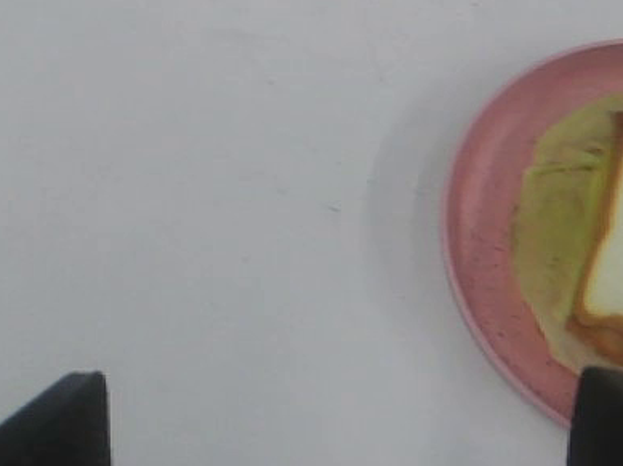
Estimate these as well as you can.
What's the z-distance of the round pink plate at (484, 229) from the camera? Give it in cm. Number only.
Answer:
39.3
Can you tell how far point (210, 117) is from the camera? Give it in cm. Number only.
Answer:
42.5
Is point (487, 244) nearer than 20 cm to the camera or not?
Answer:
nope
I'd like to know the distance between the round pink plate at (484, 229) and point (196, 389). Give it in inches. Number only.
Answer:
6.2
